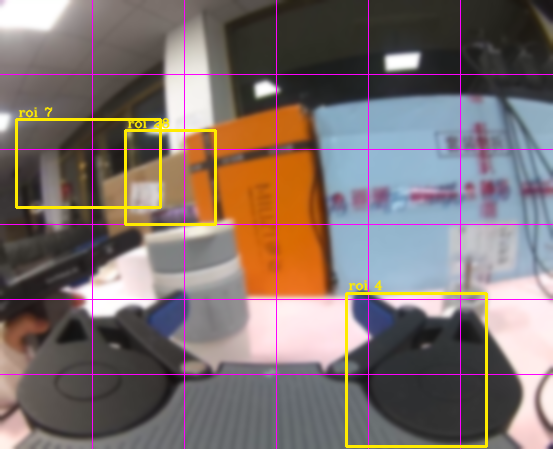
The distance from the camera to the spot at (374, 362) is 5.7 centimetres.
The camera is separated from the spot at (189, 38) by 181.5 centimetres.
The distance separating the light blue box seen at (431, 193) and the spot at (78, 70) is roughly 343.7 centimetres.
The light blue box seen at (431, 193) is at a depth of 30.9 centimetres.
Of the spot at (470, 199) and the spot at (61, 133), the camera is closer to the spot at (470, 199).
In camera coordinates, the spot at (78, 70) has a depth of 192.1 centimetres.
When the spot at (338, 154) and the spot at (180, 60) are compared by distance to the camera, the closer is the spot at (338, 154).
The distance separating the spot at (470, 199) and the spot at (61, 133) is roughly 539.3 centimetres.
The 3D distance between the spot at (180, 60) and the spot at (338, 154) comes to 231.6 centimetres.
